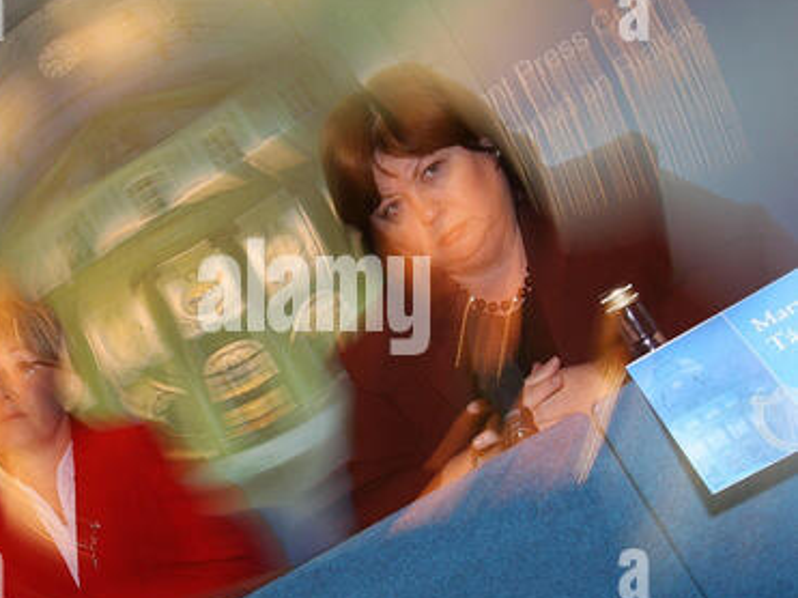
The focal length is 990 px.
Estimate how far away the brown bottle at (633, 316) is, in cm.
214.1
